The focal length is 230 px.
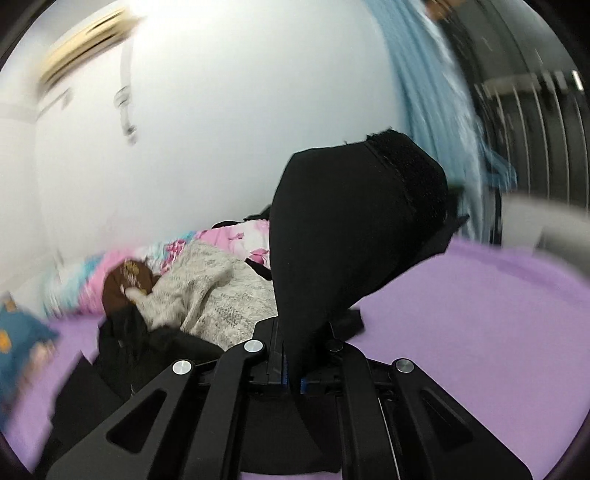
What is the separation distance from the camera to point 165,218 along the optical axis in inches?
43.62

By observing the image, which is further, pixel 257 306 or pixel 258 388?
pixel 257 306

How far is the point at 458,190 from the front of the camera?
2.908 feet

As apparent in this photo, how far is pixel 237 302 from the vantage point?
469mm

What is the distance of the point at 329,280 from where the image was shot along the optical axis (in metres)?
0.07

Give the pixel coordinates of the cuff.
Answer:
(354, 221)

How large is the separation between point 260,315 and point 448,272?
1.704 feet

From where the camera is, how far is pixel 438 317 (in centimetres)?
41.6

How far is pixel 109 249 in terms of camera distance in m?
1.05

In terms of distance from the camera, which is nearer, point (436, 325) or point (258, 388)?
point (258, 388)

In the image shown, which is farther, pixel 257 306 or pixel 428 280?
pixel 428 280

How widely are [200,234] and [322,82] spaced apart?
1105 millimetres

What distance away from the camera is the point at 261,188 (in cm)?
119.8

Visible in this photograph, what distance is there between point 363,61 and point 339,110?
18.22 inches

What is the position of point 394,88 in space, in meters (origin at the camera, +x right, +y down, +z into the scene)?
(0.682, -1.053, 1.125)

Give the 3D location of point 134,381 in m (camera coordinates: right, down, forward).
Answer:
(-0.362, 0.310, 0.360)

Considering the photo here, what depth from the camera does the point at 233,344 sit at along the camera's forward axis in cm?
36.7

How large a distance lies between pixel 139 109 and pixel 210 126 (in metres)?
0.47
